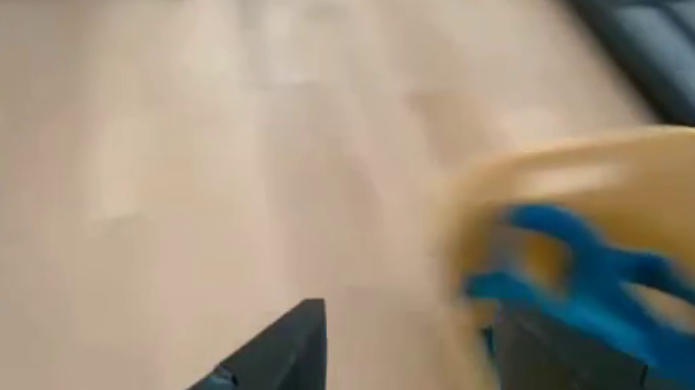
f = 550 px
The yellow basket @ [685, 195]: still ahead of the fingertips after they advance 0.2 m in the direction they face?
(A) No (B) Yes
(A) No
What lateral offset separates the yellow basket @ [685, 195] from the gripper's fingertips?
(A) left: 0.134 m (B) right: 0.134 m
(B) right: 0.134 m
